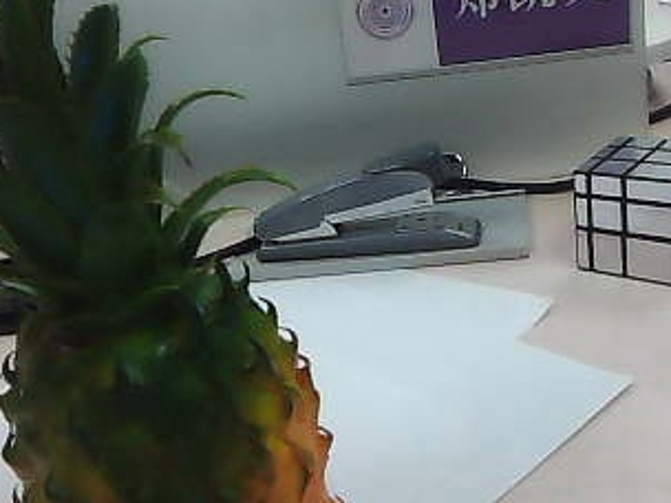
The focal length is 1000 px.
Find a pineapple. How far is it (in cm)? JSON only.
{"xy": [164, 435], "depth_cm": 27.3}
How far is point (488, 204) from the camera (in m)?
0.624
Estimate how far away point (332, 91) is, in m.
0.655
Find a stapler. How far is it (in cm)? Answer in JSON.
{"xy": [371, 206], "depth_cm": 58.8}
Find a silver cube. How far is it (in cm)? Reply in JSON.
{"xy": [647, 206], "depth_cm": 49.8}
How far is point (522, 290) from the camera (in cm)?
52.9
